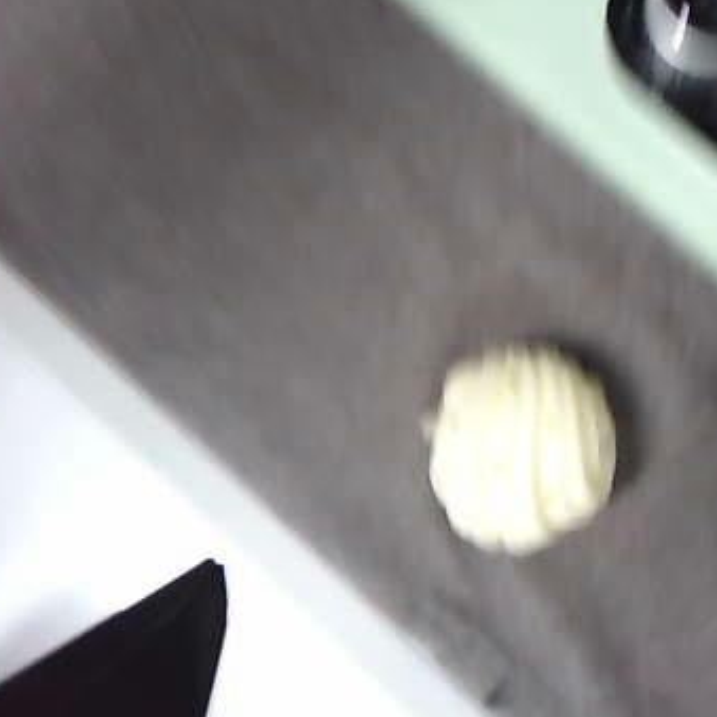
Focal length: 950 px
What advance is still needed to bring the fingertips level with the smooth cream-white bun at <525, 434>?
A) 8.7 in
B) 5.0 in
B) 5.0 in
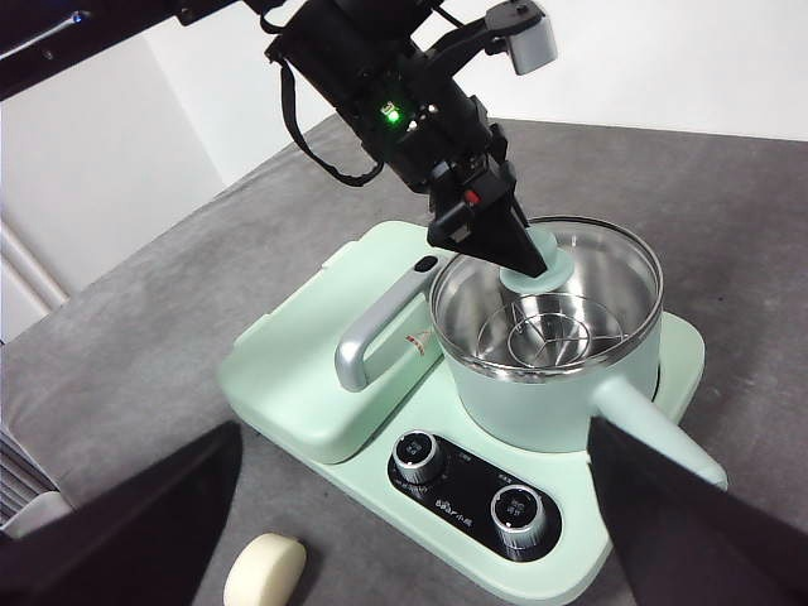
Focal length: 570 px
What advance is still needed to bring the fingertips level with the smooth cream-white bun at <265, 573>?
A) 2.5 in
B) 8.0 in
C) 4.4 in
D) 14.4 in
B) 8.0 in
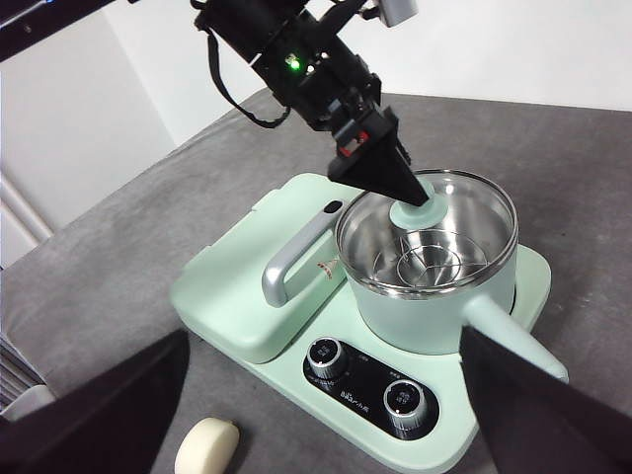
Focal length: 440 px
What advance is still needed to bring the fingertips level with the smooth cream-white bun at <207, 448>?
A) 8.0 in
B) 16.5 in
A) 8.0 in
